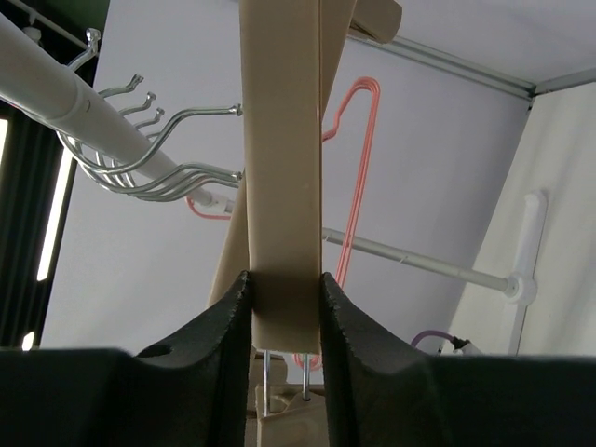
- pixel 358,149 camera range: 84 centimeters
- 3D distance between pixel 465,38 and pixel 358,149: 30 centimeters
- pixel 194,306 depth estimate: 88 centimeters
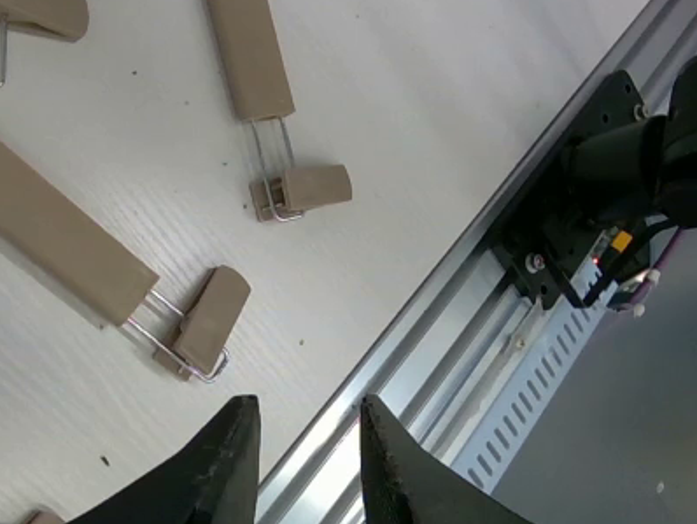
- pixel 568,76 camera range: 51 centimeters
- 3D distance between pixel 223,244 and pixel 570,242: 25 centimeters
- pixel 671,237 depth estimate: 57 centimeters
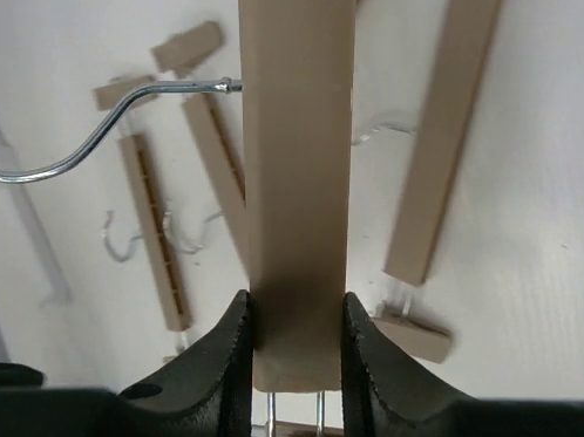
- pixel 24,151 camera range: 55 centimeters
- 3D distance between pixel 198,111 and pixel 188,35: 6 centimeters
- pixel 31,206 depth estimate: 57 centimeters
